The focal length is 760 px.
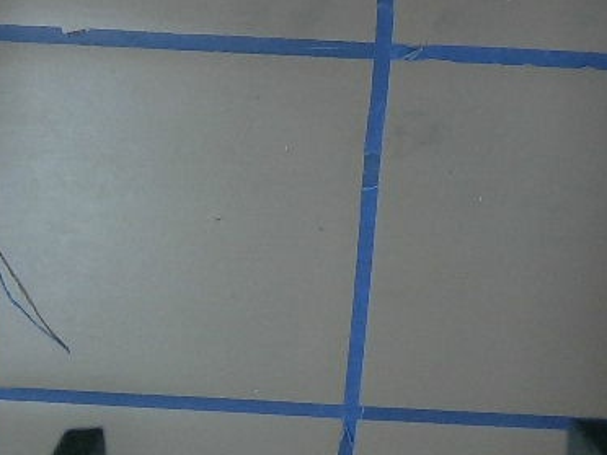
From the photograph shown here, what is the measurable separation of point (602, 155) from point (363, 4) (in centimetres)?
17.4

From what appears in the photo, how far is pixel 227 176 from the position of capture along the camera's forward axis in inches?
18.49

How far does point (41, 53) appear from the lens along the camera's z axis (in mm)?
443

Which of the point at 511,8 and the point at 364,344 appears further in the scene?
the point at 364,344

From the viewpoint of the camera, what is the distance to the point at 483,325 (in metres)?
0.504

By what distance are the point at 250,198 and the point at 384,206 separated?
0.084m

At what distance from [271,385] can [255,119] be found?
18.0 cm

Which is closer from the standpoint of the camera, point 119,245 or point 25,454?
point 119,245

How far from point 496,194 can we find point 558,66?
8.6 centimetres

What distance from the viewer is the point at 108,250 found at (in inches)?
19.05

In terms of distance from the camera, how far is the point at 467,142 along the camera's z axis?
465mm

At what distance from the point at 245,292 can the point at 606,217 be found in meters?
0.232

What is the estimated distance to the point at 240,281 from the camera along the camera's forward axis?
49.2 centimetres

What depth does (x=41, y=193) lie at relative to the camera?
47.1cm

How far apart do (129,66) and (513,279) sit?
0.275 m

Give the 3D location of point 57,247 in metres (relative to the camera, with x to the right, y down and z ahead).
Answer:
(-0.157, 0.013, 0.483)

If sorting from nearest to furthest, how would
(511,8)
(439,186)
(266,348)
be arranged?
(511,8) < (439,186) < (266,348)

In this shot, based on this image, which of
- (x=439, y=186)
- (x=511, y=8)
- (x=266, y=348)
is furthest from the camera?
(x=266, y=348)

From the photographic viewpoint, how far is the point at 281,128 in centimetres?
46.0

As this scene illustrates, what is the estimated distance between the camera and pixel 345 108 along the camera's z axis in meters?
0.457

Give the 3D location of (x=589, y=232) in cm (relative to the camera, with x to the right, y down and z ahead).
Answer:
(17.9, 0.3, 48.5)

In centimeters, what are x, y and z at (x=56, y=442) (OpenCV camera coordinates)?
(-17.0, 14.7, 52.8)

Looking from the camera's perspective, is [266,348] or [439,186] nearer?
[439,186]
